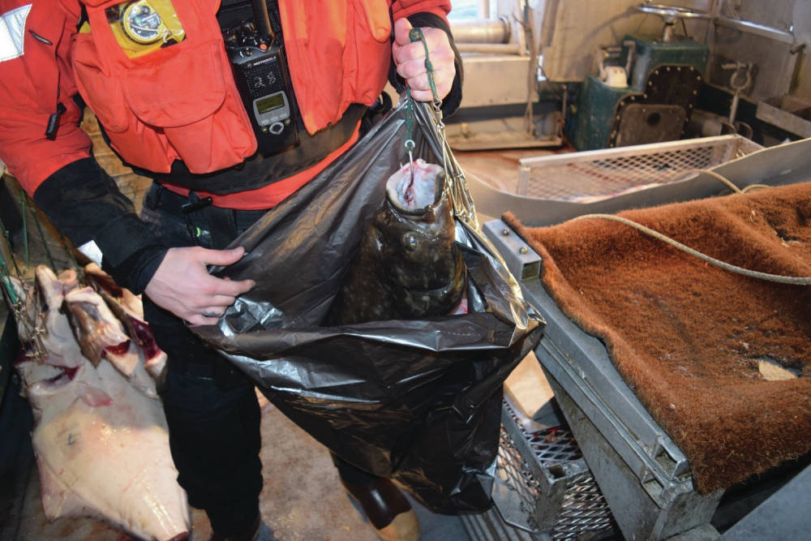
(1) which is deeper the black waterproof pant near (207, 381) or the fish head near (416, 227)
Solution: black waterproof pant
